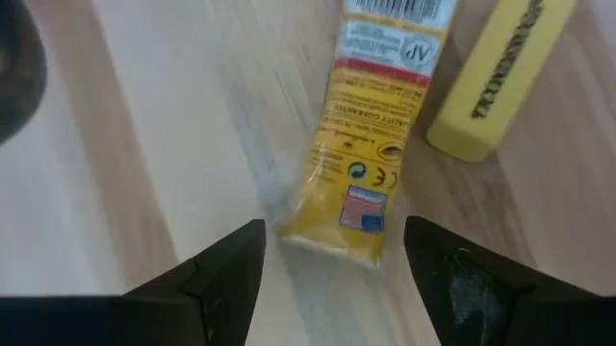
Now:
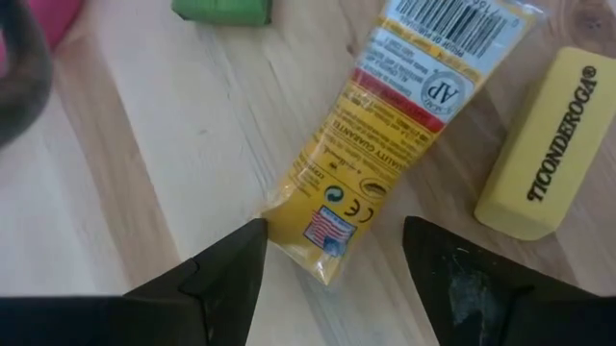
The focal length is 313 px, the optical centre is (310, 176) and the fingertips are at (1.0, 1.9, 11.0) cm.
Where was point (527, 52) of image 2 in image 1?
out of view
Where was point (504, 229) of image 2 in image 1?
[452, 151]
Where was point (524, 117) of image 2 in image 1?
[472, 47]
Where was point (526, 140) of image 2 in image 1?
[474, 65]
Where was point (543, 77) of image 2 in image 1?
[492, 9]
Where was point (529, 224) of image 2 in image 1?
[473, 143]
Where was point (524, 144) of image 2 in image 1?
[472, 69]
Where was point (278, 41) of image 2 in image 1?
out of view
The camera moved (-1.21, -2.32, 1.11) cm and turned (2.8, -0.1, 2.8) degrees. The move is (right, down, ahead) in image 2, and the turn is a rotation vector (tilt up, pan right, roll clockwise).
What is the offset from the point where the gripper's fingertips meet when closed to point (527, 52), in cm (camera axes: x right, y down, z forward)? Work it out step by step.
Match in image 1: out of view, so can't triangulate
Depth by eye ≈ 10.1 cm
Right of the camera = (x - centre x) * depth / focal length = (527 - 310) * 10.1 / 313 = 7.0 cm
Down from the camera = (y - centre y) * depth / focal length = (52 - 176) * 10.1 / 313 = -4.0 cm
From the fingertips = (right, down, depth) - fingertips = (7.0, -4.0, 10.1) - (1.0, 1.9, 11.0) = (6.0, -5.9, -0.9) cm
Would the fingertips close on that exact spot? no
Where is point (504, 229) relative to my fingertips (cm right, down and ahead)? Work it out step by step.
Match in image 1: (452, 151)
Lens distortion: small
Without the rotation = (452, 151) rotated by (-2.8, 0.1, -2.8) degrees = (451, 159)
Shift in y = 159 - 229 = -70 px
Pixels from centre = 159 - 176 = -17 px
Depth = (focal length * move down - pixels from centre * move ahead) / shift = (313 * (-2.32) - (-17) * 1.11) / (-70) = (-726.16 - (-18.87)) / (-70) = -707.29 / (-70) = 10.1 cm
Right of the camera = (x - centre x) * depth / focal length = (504 - 310) * 10.1 / 313 = 6.3 cm
Down from the camera = (y - centre y) * depth / focal length = (229 - 176) * 10.1 / 313 = 1.7 cm
From the fingertips = (right, down, depth) - fingertips = (6.3, 1.7, 10.1) - (1.0, 1.9, 11.0) = (5.3, -0.2, -0.9) cm
Would the fingertips close on that exact spot? no
